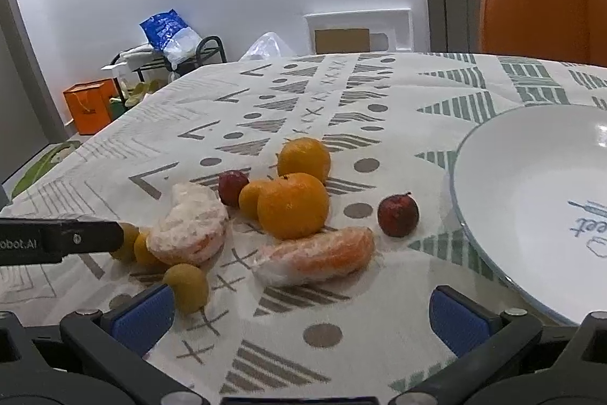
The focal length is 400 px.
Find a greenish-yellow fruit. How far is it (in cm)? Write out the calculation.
Location: (187, 286)
Edge pixels: (176, 264), (200, 311)
Apparent span = sqrt((200 - 176)^2 + (311 - 264)^2) = 53 px
Physical span ≈ 2.9 cm
Distance from the camera = focal length * physical span / apparent span = 400 * 2.9 / 53 = 21.9 cm
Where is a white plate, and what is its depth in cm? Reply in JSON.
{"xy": [551, 181], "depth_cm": 23.0}
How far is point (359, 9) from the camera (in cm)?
158.2
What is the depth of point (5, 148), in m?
2.151
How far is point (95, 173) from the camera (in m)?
0.358
